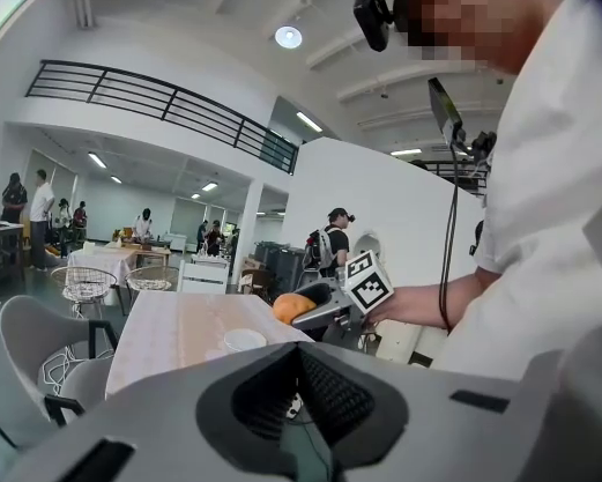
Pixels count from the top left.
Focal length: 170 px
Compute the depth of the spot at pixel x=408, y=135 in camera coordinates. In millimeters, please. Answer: Roughly 5547 millimeters.
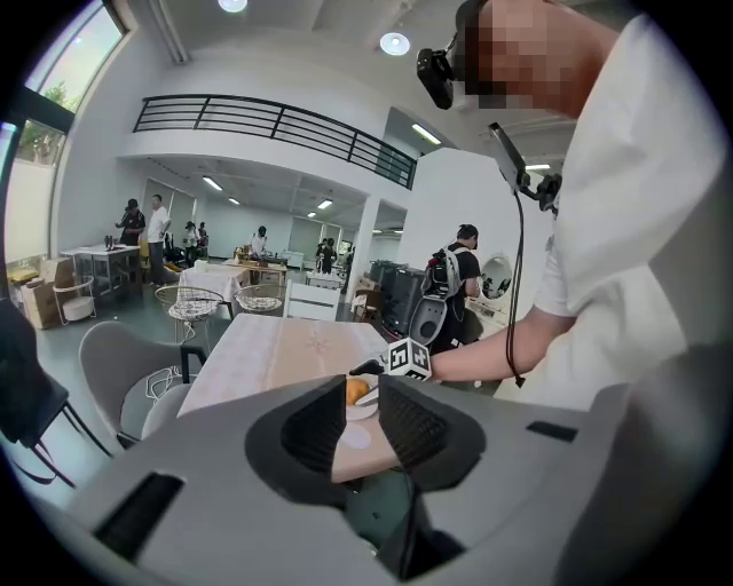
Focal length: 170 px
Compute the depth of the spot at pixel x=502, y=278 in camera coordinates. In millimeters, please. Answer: Roughly 1923 millimeters.
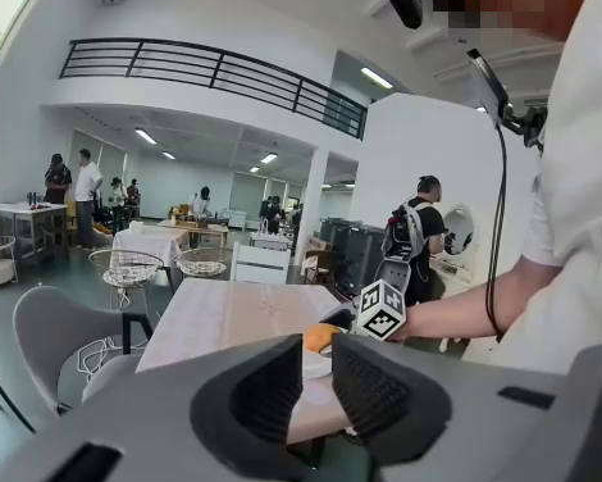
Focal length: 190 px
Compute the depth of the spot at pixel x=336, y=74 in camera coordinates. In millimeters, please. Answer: Roughly 4277 millimeters.
